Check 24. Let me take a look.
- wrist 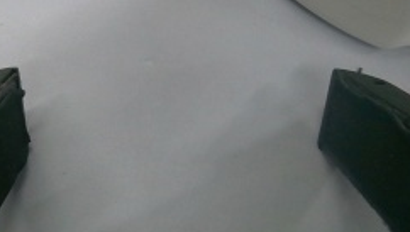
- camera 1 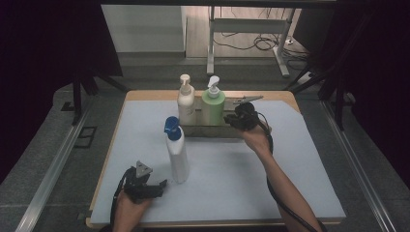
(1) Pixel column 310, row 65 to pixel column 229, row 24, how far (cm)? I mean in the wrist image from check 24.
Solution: 2.8cm.
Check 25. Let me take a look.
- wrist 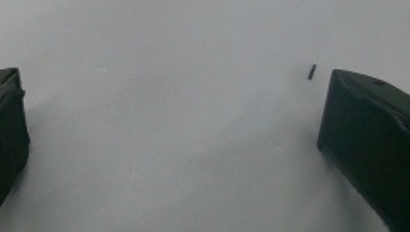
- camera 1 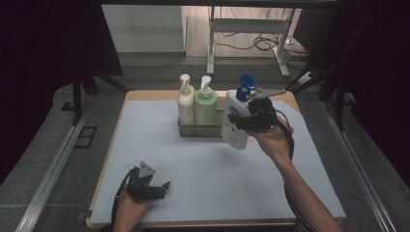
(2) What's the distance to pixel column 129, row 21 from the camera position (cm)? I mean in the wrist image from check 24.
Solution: 11.6cm.
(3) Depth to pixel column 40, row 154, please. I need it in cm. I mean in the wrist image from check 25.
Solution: 9.5cm.
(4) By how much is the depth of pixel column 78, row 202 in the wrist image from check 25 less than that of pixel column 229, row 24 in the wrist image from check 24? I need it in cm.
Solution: 2.8cm.
